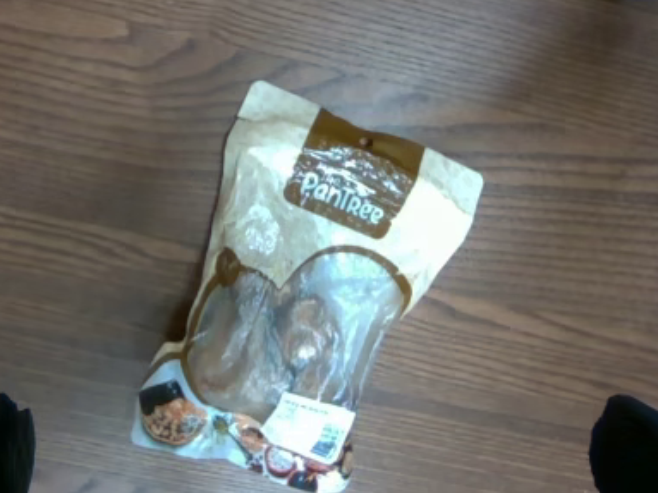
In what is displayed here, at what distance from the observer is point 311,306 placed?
1.090 ft

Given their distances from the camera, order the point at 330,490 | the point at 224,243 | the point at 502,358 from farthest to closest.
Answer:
1. the point at 502,358
2. the point at 330,490
3. the point at 224,243

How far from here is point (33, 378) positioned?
34.0 centimetres

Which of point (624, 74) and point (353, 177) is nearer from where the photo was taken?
point (353, 177)

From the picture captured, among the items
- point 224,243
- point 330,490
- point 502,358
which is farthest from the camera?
point 502,358

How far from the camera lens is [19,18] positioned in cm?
31.2

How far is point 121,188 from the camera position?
0.332 metres

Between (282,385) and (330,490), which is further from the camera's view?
(330,490)

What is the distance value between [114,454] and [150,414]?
60 millimetres

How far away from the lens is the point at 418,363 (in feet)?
1.225

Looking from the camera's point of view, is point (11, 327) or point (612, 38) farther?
point (612, 38)

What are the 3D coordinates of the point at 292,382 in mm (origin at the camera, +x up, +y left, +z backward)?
(-79, 22, -326)

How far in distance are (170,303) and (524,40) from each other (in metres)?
0.278

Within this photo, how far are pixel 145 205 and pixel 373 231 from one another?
5.53 inches

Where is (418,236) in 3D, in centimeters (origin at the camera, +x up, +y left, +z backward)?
(0.7, -5.4, -34.7)

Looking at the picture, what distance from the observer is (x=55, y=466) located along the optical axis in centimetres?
34.9

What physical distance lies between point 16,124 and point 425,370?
0.299m

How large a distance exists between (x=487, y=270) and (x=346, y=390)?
122 millimetres

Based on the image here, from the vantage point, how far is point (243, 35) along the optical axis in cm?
33.1

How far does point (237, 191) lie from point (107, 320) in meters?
0.117

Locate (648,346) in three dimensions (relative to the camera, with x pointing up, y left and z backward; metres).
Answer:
(-0.068, -0.218, -0.396)

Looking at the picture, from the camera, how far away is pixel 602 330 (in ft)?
1.277

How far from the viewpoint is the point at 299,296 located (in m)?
0.330
